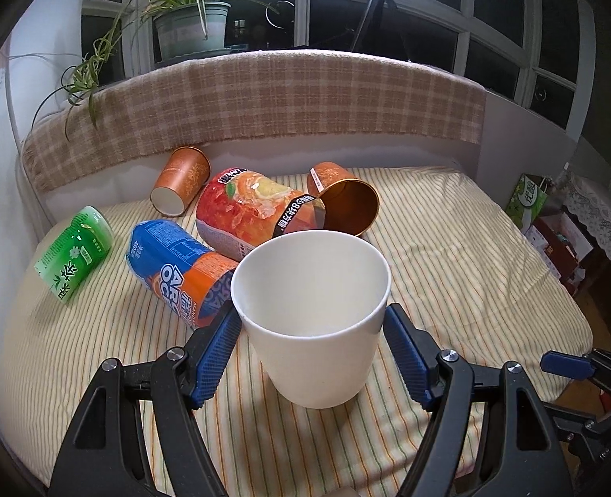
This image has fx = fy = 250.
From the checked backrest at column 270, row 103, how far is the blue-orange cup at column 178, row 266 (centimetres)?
26.1 cm.

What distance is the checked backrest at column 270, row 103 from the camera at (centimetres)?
29.7 cm.

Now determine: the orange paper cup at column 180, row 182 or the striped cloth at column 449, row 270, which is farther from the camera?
The orange paper cup.

